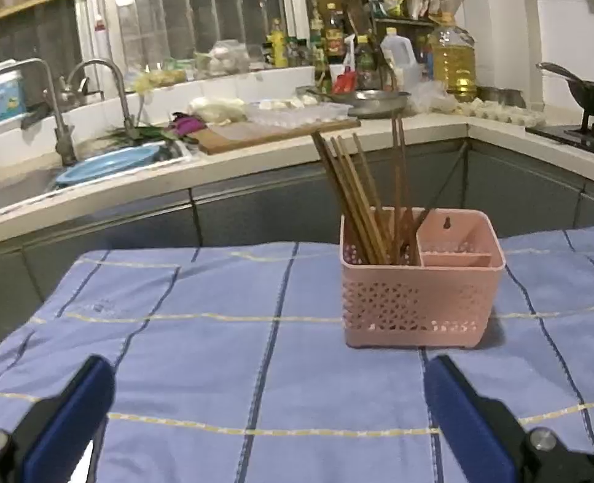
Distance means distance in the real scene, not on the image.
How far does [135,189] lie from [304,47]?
89.6 cm

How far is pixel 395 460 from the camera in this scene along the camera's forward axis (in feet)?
0.879

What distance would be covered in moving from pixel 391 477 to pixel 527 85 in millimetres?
1350

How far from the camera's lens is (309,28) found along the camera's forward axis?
1.267m

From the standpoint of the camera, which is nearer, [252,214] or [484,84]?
[252,214]

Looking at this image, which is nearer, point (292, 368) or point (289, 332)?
point (292, 368)

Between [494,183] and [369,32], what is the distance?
0.656 metres

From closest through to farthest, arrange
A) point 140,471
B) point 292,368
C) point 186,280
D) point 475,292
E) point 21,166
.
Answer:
1. point 140,471
2. point 475,292
3. point 292,368
4. point 186,280
5. point 21,166

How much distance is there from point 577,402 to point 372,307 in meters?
0.244

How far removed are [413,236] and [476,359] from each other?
0.489 feet

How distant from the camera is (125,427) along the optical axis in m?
0.301

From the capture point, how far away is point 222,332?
417 mm

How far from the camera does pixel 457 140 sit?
95.1 centimetres

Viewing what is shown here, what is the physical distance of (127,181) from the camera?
670 mm

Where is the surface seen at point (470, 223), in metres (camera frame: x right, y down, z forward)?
(0.196, -0.022, 0.396)

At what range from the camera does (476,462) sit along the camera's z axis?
0.238 ft

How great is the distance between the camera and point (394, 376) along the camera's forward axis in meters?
0.350

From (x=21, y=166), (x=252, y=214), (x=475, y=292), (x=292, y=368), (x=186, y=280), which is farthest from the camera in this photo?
(x=21, y=166)

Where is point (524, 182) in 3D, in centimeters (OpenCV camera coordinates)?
(56.6, -15.1, 80.9)

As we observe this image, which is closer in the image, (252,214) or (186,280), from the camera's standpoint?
(186,280)

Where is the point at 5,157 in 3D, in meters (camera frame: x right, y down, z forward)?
(-0.922, -0.284, 0.925)

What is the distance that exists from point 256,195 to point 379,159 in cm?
31.0

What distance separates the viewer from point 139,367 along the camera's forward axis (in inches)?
14.39
